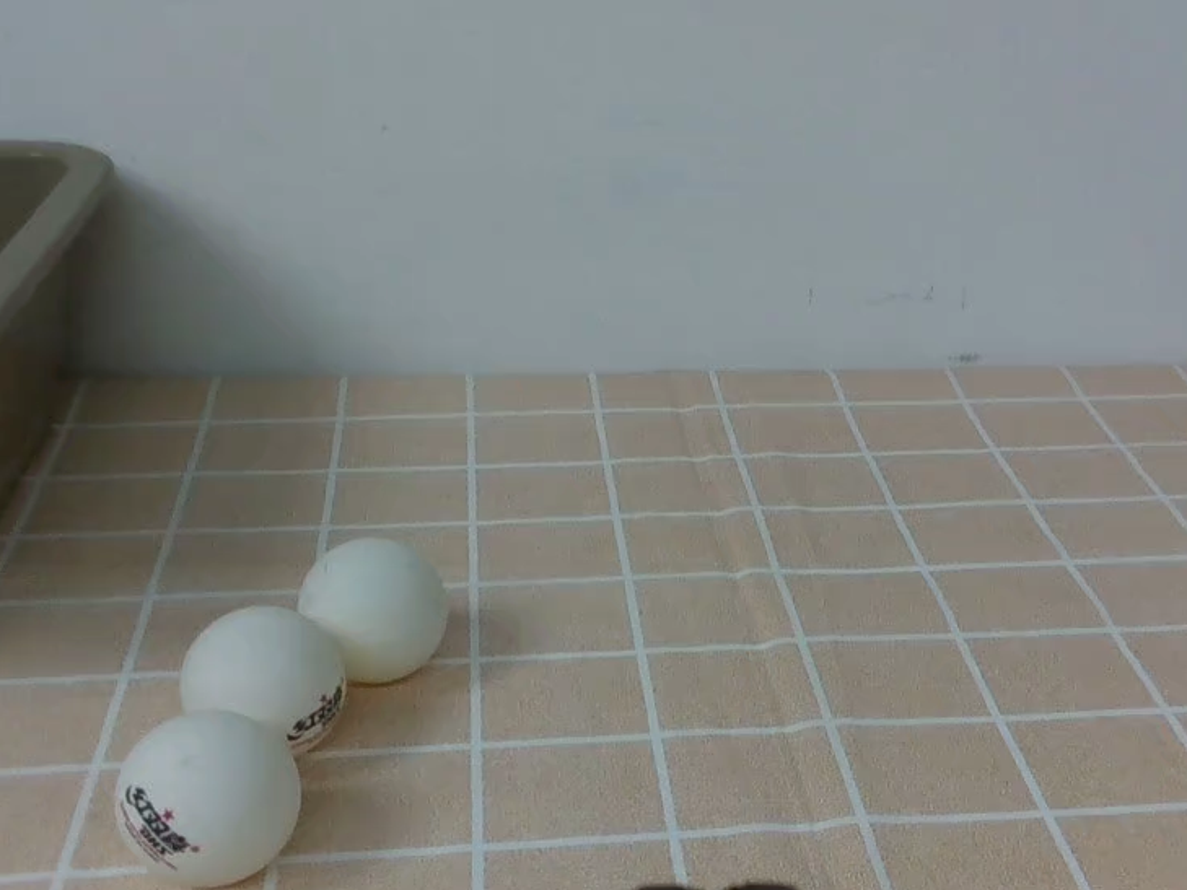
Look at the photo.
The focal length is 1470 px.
(1) The white ball at (212, 783) less wide than 9 cm? Answer in JSON.
Solution: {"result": true}
(2) In this picture, how far from the camera is the white ball at (212, 783)? (Unit: cm) Answer in JSON.
Solution: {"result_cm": 32.6}
